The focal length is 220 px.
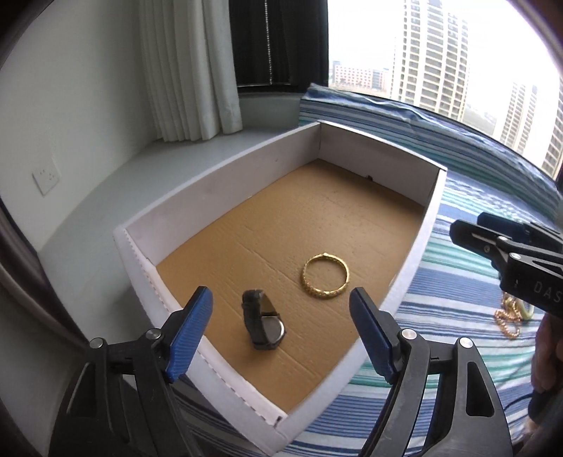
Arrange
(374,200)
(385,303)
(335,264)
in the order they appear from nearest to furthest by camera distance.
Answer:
(385,303) < (335,264) < (374,200)

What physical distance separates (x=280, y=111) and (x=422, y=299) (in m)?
0.661

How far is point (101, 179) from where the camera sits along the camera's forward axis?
55.4cm

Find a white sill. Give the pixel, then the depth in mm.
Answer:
[106, 197], 484 mm

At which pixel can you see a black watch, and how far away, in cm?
(262, 322), 19.8 cm

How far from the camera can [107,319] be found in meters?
0.240

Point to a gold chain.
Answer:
(508, 322)

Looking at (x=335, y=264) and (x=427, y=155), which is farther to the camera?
(x=427, y=155)

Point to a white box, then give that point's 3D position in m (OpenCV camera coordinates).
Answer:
(225, 176), at (-0.087, -0.092, 0.338)

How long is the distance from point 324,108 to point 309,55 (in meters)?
0.230

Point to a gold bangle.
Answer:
(326, 281)

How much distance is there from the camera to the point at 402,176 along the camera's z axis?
0.387 m

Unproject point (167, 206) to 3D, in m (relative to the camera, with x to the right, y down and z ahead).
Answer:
(-0.159, -0.038, 0.280)

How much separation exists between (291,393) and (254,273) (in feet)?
0.547

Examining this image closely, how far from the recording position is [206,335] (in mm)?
234

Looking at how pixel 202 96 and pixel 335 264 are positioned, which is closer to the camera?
pixel 335 264

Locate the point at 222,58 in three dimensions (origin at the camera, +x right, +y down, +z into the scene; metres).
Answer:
(-0.177, -0.542, 0.497)

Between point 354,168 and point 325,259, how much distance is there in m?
0.264

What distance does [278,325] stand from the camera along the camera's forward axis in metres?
0.224

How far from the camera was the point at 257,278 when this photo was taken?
0.956ft

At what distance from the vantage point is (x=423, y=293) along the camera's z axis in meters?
0.257

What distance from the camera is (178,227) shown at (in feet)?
1.029
